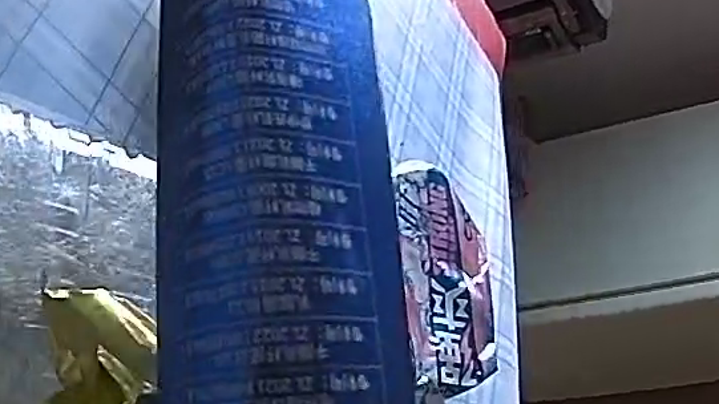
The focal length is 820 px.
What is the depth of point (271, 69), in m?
0.124
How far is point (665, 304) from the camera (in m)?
1.489
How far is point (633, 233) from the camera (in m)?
1.607
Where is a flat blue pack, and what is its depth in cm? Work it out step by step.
Position in the image: (271, 222)
Edges: (157, 273), (400, 262)
Apparent size = √((400 - 157)² + (273 - 262)²) = 243 px
True size ≈ 3.5 cm
Distance from the camera = focal length × true size / apparent size = 820 × 3.5 / 243 = 11.8 cm
